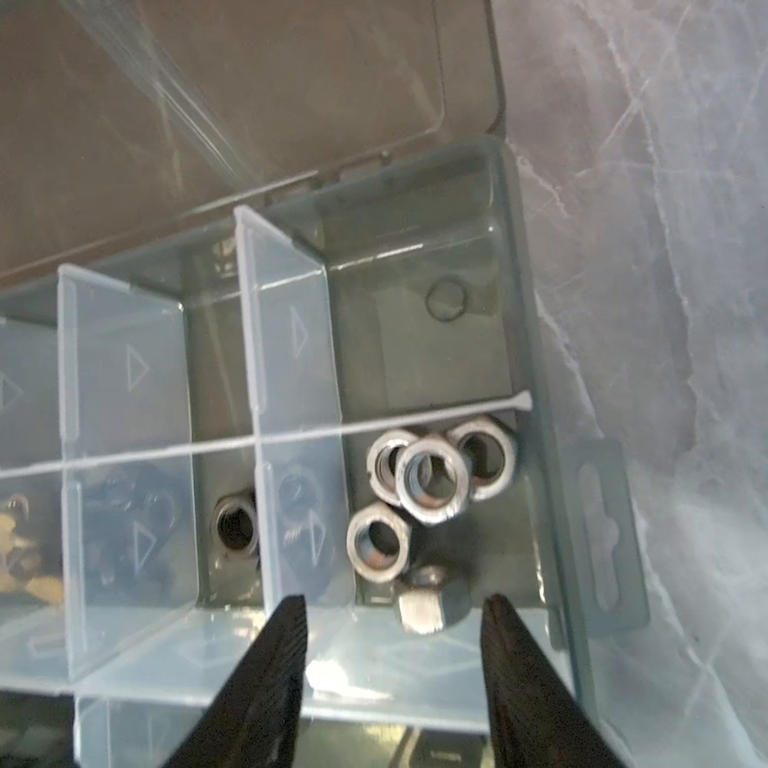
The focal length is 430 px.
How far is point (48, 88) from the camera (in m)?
0.24
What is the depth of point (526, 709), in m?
0.07
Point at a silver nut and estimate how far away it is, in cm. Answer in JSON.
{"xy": [430, 593], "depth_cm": 13.2}
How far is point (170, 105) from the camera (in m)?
0.21
